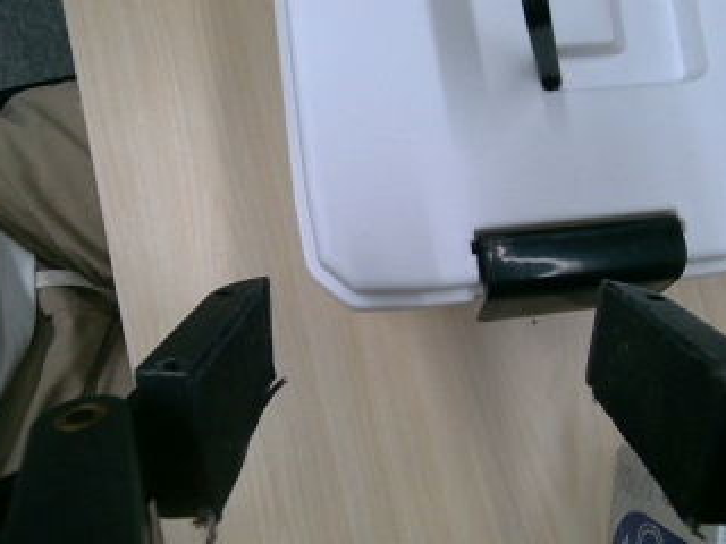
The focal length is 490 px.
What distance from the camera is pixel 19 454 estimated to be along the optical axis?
0.353 m

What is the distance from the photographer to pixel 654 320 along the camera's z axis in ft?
0.257

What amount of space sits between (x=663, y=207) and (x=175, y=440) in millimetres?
162

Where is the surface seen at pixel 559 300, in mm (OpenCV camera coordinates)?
(66, 10, 163)

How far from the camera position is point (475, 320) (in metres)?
0.299

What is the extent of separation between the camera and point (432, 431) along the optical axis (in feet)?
0.962

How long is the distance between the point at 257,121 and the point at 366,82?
164mm

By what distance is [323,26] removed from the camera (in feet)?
0.539

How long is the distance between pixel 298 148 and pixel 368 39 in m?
0.043

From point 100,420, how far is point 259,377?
33 mm

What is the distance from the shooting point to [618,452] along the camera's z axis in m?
0.293

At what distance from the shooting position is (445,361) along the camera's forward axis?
29.7 centimetres

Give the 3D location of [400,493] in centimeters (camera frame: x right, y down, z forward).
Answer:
(2.2, 13.1, 29.0)

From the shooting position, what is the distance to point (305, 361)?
29.5cm

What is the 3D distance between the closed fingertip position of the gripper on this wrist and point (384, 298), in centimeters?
5.2

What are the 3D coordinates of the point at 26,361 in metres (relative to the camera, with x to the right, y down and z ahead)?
(-0.245, 0.065, 0.366)

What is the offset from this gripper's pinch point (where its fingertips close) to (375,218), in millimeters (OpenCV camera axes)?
(-9, -24, 46)

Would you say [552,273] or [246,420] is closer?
[246,420]

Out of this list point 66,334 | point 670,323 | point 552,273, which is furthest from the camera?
point 66,334

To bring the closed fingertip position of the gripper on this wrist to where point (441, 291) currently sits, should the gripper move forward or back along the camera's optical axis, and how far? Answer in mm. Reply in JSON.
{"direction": "forward", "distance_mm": 48}

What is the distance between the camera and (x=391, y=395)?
0.295 meters

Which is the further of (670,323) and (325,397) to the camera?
(325,397)

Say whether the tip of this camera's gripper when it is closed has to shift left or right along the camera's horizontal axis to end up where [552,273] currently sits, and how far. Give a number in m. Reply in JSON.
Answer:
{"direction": "right", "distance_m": 0.047}

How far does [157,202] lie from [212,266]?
2.01 inches

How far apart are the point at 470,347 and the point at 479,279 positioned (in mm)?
149

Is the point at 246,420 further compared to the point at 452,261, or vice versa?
the point at 452,261

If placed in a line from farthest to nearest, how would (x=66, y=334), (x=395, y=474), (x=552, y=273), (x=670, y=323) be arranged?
(x=66, y=334) → (x=395, y=474) → (x=552, y=273) → (x=670, y=323)
